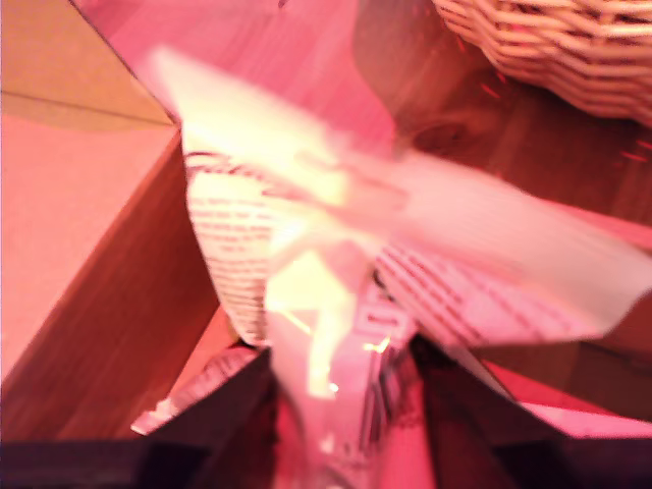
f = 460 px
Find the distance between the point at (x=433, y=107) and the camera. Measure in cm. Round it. Looks like 20 cm.
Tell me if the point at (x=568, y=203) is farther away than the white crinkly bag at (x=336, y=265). yes
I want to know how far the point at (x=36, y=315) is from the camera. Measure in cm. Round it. About 12 cm from the camera.
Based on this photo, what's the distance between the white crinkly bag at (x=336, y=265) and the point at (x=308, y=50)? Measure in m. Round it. That's roughly 0.17 m.
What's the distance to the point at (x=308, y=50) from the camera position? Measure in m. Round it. Approximately 0.23 m.
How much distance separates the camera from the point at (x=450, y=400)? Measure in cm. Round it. The depth is 10 cm.
